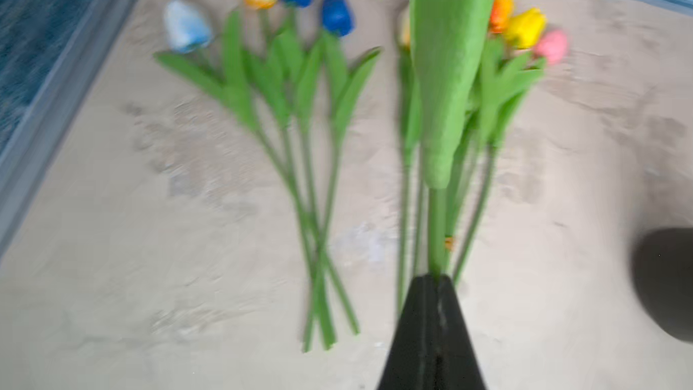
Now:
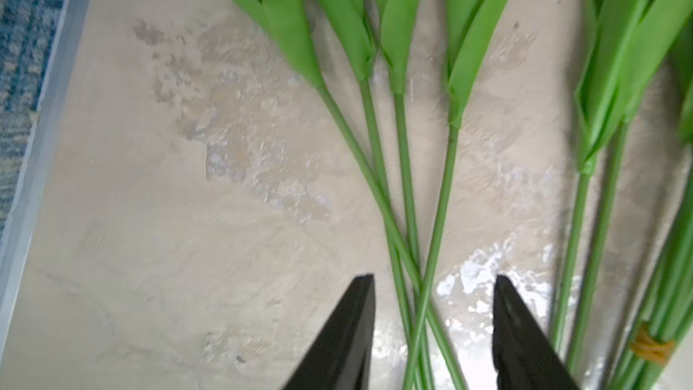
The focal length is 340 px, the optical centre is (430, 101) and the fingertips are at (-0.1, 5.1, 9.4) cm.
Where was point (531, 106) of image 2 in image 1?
[379, 137]
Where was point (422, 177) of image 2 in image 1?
[319, 181]
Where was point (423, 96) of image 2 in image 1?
[319, 135]
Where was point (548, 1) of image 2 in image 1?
[384, 85]
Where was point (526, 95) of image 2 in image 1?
[376, 132]
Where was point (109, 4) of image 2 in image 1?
[106, 93]
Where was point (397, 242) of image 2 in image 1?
[304, 222]
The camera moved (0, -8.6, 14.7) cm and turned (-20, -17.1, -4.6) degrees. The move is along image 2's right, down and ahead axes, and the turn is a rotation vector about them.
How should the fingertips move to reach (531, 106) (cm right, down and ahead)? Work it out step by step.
Match in image 1: (379, 137)
Lens distortion: small
Without the rotation = (379, 137) rotated by (20, 17.1, 4.6) degrees = (484, 16)
Disparity in y = 16 − 106 = -90 px
Pixels from centre = 16 − 101 = -85 px
Depth = (focal length × move down − pixels from centre × move ahead) / disparity = (340 × (-8.6) − (-85) × 14.7) / (-90) = (-2924 − (-1249.5)) / (-90) = -1674.5 / (-90) = 18.6 cm
Right of the camera = (x − centre x) × depth / focal length = (531 − 430) × 18.6 / 340 = 5.5 cm
Down from the camera = (y − centre y) × depth / focal length = (106 − 101) × 18.6 / 340 = 0.3 cm
Offset = (right, down, depth) − fingertips = (5.5, 0.3, 18.6) − (-0.1, 5.1, 9.4) = (5.6, -4.8, 9.2) cm
Between the fingers? no
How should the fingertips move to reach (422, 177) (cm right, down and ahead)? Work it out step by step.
Match in image 1: (319, 181)
Lens distortion: small
Without the rotation = (319, 181) rotated by (20, 17.1, 4.6) degrees = (425, 54)
Disparity in y = 54 − 177 = -123 px
Pixels from centre = 54 − 101 = -47 px
Depth = (focal length × move down − pixels from centre × move ahead) / disparity = (340 × (-8.6) − (-47) × 14.7) / (-123) = (-2924 − (-690.9)) / (-123) = -2233.1 / (-123) = 18.2 cm
Right of the camera ≈ -0.5 cm
Down from the camera ≈ 3.8 cm
Offset = (right, down, depth) − fingertips = (-0.5, 3.8, 18.2) − (-0.1, 5.1, 9.4) = (-0.4, -1.3, 8.8) cm
Between the fingers? no
